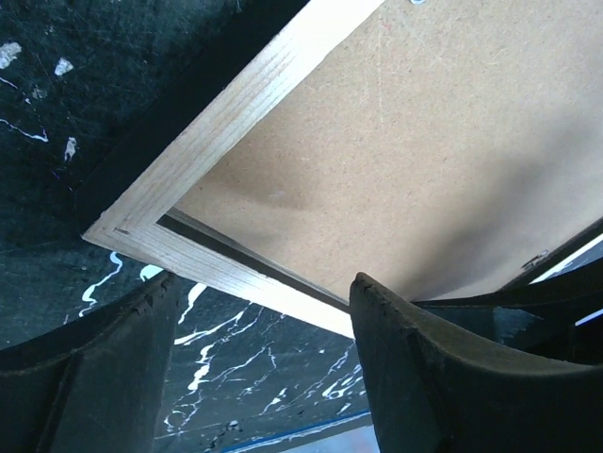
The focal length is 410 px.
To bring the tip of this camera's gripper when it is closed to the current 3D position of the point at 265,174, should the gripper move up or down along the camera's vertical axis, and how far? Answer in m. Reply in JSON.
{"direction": "up", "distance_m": 0.037}

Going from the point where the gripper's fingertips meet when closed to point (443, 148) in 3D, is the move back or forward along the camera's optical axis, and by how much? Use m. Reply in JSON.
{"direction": "forward", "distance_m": 0.026}

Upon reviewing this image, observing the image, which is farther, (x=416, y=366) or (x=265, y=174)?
(x=265, y=174)

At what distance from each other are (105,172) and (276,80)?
57mm

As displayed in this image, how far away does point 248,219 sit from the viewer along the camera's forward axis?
0.495 feet

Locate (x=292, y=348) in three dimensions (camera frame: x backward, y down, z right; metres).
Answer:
(-0.279, 0.084, -0.006)

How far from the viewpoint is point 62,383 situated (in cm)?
6.3

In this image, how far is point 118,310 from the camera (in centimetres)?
9.8

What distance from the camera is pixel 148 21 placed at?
3.88 inches

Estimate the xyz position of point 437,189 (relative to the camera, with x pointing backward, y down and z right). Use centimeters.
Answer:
(-19.5, -1.7, 6.3)

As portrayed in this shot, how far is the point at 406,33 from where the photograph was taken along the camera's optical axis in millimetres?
125

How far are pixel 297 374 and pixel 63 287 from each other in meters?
0.21

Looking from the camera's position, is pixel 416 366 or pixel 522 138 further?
pixel 522 138

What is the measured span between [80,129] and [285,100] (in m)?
0.06

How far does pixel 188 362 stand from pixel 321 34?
0.19m

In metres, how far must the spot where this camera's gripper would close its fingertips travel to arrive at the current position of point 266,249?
0.02

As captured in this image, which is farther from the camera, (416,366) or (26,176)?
(26,176)

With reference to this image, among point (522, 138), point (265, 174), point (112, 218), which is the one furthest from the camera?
point (522, 138)

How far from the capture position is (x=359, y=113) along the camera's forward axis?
0.14m

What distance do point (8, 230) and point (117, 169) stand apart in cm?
4.4

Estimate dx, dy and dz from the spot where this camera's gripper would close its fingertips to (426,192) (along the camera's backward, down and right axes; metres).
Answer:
(-0.044, -0.035, 0.071)

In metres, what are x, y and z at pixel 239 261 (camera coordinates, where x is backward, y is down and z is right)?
(-0.151, 0.013, -0.023)

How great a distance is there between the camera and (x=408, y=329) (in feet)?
0.30

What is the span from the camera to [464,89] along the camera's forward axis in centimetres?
15.5

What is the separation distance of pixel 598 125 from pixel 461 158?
0.09m

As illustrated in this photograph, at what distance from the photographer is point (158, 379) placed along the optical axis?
0.392 ft

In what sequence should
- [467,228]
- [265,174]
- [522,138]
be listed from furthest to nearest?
[467,228] > [522,138] > [265,174]
